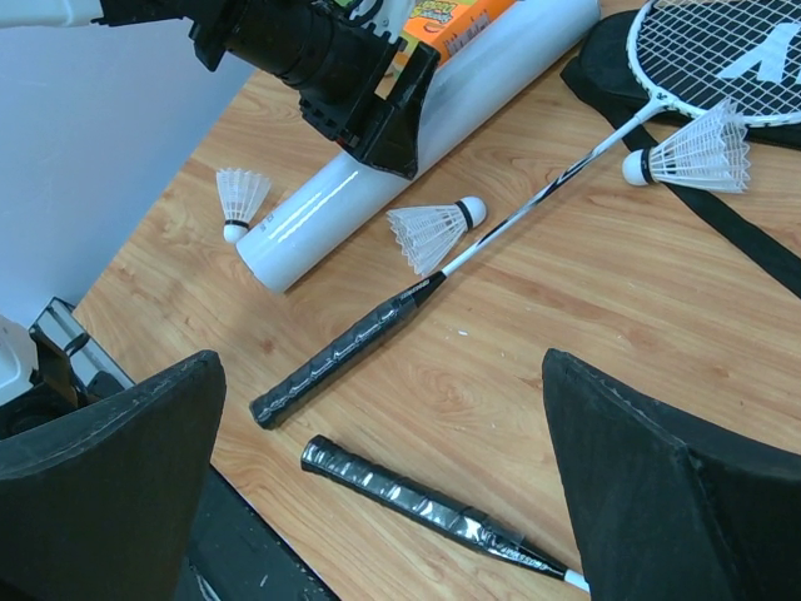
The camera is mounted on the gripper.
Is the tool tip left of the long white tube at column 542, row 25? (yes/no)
Yes
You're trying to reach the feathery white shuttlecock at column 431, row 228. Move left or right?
Right, no doubt.
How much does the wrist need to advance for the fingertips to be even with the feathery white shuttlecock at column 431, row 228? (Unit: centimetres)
24.0 cm.
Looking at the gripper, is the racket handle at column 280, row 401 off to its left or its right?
Going by the photo, left.
